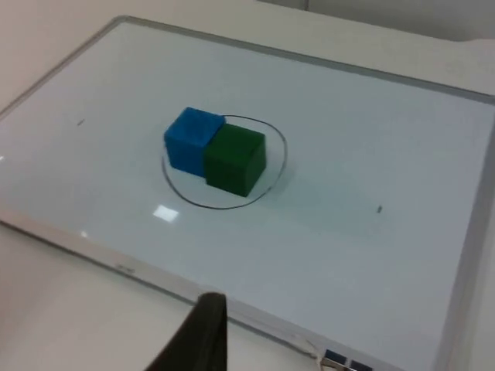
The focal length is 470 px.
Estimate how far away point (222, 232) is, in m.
0.469
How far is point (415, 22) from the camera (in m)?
0.714
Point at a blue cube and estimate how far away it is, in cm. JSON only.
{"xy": [190, 139], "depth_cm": 48.4}
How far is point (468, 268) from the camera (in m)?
0.430
